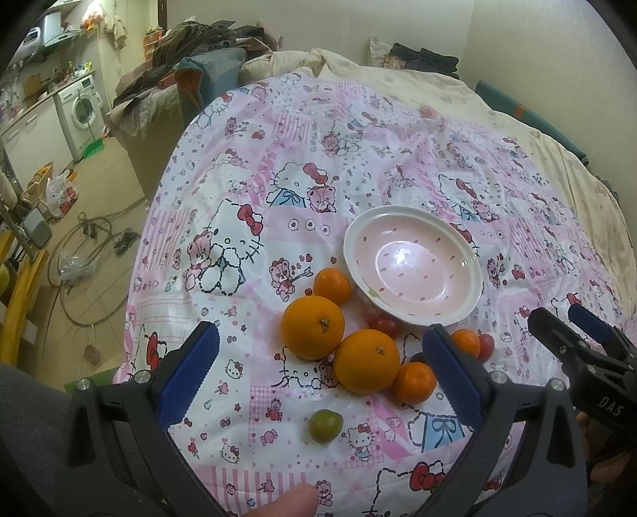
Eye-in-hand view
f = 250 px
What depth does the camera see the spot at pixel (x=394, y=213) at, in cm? 36.2 centimeters.
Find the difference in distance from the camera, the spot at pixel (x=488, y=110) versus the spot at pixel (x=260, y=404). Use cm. 67.0 centimeters.
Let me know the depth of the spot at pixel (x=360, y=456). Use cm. 16.2 centimeters.
